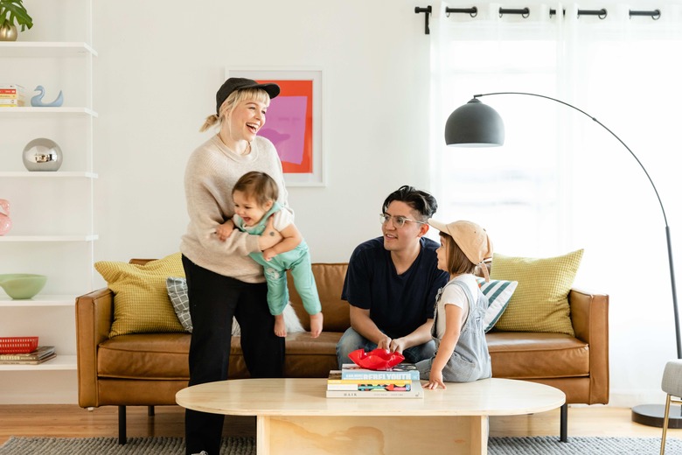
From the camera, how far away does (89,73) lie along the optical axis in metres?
3.95

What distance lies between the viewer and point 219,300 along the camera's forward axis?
99.0 inches

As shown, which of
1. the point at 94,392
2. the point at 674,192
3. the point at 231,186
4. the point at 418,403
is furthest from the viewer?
the point at 674,192

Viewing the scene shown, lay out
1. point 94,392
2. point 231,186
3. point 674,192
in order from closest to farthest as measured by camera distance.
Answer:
point 231,186 → point 94,392 → point 674,192

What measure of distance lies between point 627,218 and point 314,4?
6.91 feet

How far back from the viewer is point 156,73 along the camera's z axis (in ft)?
13.4

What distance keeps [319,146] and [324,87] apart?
0.33 m

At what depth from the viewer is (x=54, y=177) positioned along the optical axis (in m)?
4.04

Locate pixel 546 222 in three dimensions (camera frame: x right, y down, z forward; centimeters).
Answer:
(113, -3, 403)

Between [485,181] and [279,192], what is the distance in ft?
5.98

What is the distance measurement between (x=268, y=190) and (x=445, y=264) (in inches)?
26.3

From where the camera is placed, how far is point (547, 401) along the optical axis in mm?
2180

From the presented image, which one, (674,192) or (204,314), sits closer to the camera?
(204,314)

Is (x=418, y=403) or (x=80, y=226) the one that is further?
(x=80, y=226)

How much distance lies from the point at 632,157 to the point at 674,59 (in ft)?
1.88

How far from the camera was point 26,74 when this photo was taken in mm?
4062

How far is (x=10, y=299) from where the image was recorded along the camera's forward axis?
389 cm

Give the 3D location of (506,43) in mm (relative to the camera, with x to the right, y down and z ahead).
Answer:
(921, -1023, 4074)

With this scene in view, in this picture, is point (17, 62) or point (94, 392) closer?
point (94, 392)

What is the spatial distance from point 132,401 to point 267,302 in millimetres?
1002

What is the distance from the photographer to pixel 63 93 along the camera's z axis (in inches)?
160

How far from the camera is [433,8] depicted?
408 centimetres

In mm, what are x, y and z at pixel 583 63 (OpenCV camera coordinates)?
(1339, -905, 4047)
